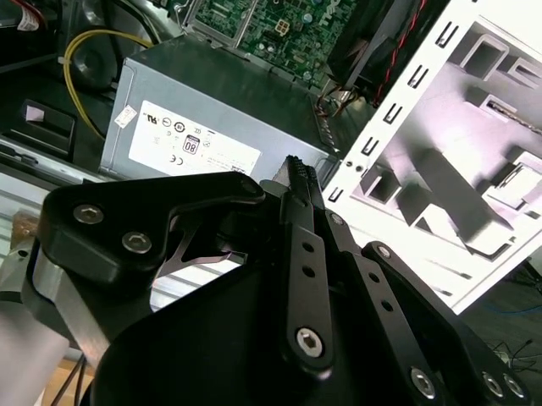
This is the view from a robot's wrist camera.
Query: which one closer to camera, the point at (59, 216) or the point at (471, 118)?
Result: point at (59, 216)
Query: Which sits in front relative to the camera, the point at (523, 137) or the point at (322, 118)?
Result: point at (322, 118)
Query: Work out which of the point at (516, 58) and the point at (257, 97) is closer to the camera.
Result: point at (257, 97)
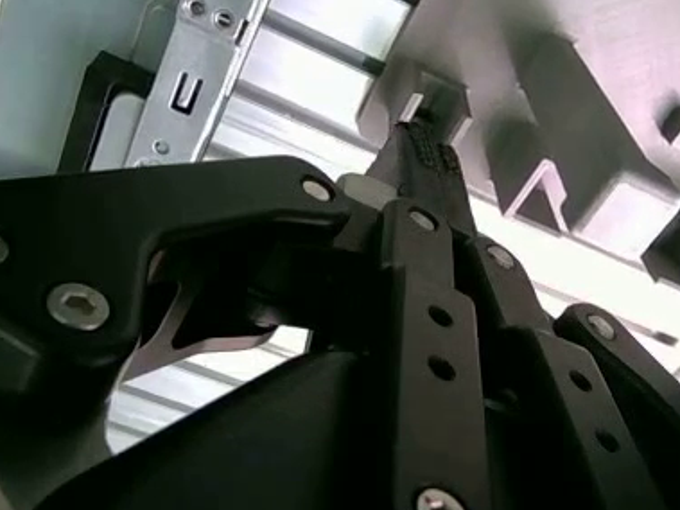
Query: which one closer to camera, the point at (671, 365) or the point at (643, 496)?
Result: point at (643, 496)
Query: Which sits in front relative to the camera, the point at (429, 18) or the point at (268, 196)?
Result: point at (268, 196)
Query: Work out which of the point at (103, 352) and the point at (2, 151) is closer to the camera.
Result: point at (103, 352)
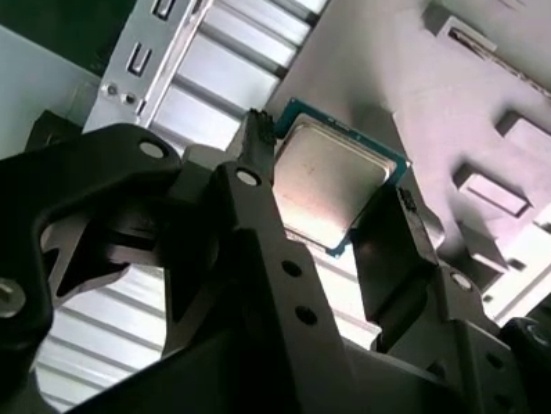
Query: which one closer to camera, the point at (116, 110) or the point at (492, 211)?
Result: point at (116, 110)
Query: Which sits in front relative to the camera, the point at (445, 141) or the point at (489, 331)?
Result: point at (489, 331)
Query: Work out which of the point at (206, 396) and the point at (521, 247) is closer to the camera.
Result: point at (206, 396)
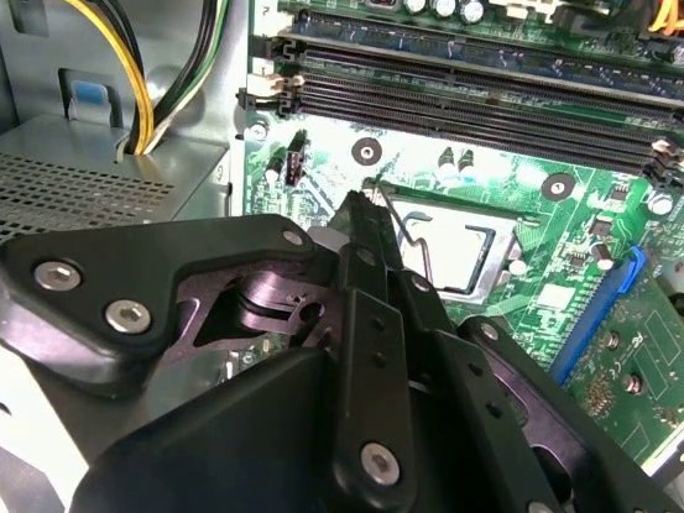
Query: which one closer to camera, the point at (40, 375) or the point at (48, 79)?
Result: point at (40, 375)
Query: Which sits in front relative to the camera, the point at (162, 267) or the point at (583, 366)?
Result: point at (162, 267)
